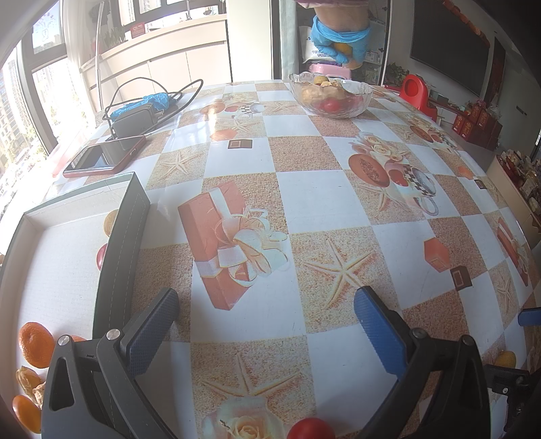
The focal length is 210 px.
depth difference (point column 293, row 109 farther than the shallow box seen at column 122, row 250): 0.152 m
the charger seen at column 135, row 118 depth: 0.221 m
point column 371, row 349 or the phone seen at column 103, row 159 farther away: The phone seen at column 103, row 159
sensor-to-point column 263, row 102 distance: 0.277 m
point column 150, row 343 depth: 0.070 m
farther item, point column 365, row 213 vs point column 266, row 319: Point column 365, row 213
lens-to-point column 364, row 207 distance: 0.146 m
